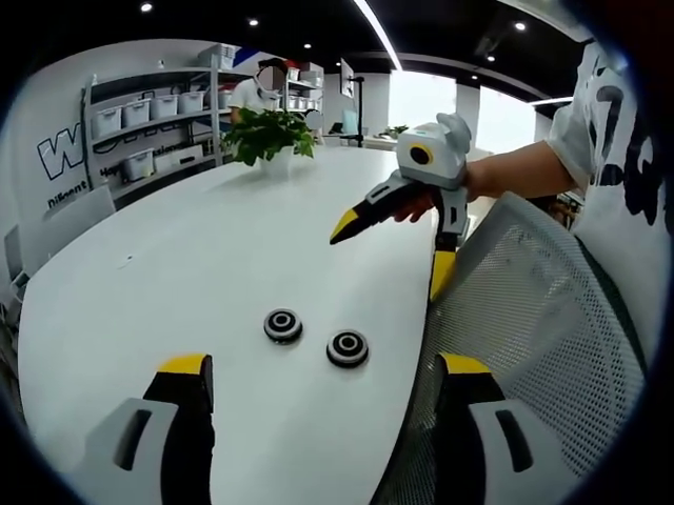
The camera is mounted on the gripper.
[request] Grasp planning: width of the small metal wheel at [348, 347]?
[1] 43 mm [2] 24 mm
[reply] 1
